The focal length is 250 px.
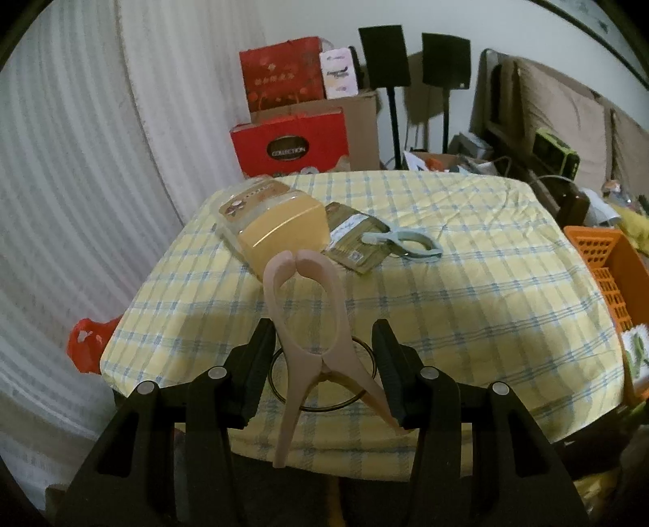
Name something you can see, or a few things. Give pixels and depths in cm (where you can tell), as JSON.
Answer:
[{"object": "yellow box", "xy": [280, 231], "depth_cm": 21.9}, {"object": "black wire ring", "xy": [321, 377]}, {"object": "pale blue clip", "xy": [406, 243], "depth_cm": 26.0}, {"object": "pink clothes clip", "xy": [308, 320], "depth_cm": 21.0}, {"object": "flat brown packet", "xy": [357, 239], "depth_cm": 27.1}, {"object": "yellow checked table", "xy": [467, 316], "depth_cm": 18.5}]

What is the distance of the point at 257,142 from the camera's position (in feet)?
1.981

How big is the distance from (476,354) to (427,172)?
1.027ft

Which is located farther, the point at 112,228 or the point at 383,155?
the point at 383,155

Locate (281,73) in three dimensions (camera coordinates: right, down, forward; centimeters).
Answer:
(-11.5, -52.5, 55.0)

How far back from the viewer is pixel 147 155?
1.097 feet

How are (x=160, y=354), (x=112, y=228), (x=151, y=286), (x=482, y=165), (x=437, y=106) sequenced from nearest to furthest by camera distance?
(x=160, y=354), (x=151, y=286), (x=112, y=228), (x=482, y=165), (x=437, y=106)

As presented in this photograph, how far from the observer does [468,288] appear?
0.206 metres

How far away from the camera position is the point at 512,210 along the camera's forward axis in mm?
276

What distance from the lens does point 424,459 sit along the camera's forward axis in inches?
1.60

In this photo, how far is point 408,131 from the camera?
38.37 inches

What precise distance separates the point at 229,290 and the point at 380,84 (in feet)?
2.484

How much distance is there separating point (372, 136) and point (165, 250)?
623 millimetres

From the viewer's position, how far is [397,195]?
333mm

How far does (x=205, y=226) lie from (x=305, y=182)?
17.7 cm

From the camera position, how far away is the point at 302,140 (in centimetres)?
60.1

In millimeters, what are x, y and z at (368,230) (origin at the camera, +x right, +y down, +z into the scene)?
(52, -35, 280)

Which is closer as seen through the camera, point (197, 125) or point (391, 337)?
point (391, 337)
